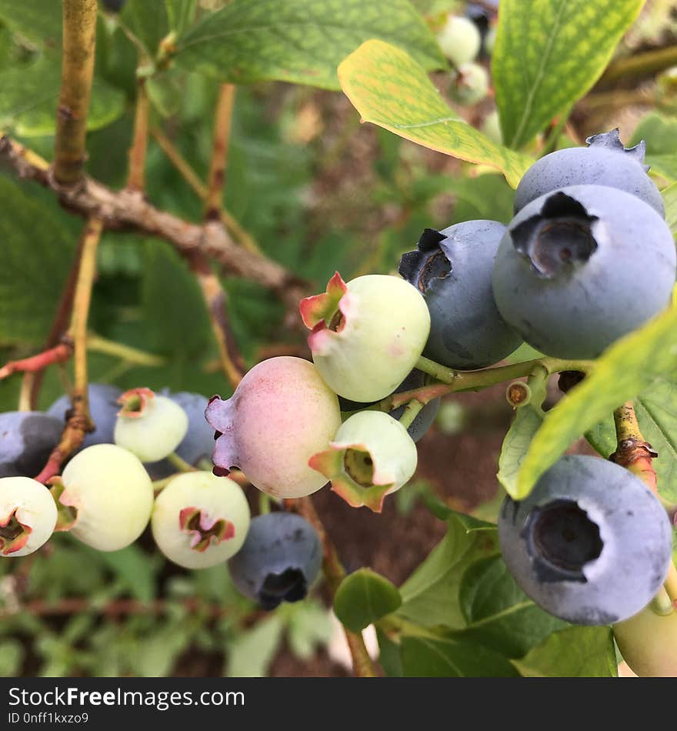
Input: Pixel [345, 601] is further than the pale green unripe berry at [366, 334] by how much? Use centimeters. Use a full sentence.
Output: How much farther pixel [345, 601] is than the pale green unripe berry at [366, 334] from the camera: 3.6 cm.
Input: Give an estimate of the distance between the green leaf at [417, 108] and the ripe blue blueberry at [588, 541]. Use centimeters. Use a full sentence.
Output: The actual distance between the green leaf at [417, 108] and the ripe blue blueberry at [588, 541] is close to 4.7 cm.
Input: Pixel [4, 487]: more than 20 cm from the lens or not? Reply YES or NO.
Output: NO
Input: Which is nearest the camera out of the ripe blue blueberry at [588, 541] and pixel [127, 481]? Use a full sentence.
Output: Between the ripe blue blueberry at [588, 541] and pixel [127, 481], the one closer to the camera is the ripe blue blueberry at [588, 541].
Input: What's the z-distance of the green leaf at [417, 108] from the camera? Use centimeters. Use a full sentence.
Output: The green leaf at [417, 108] appears at a camera distance of 10.7 cm.
